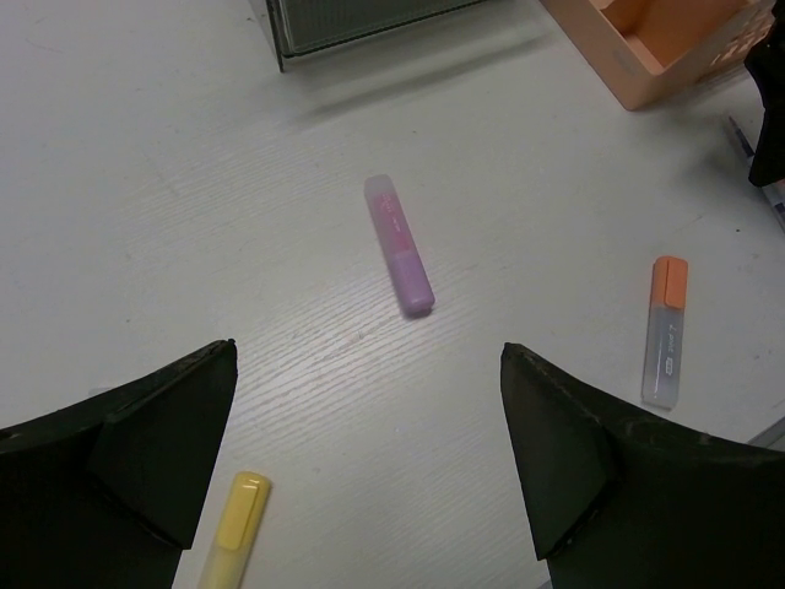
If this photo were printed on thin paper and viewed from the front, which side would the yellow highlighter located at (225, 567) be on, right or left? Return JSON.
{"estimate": "left"}
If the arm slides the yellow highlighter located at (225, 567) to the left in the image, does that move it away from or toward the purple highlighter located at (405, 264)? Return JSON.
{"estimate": "away from"}
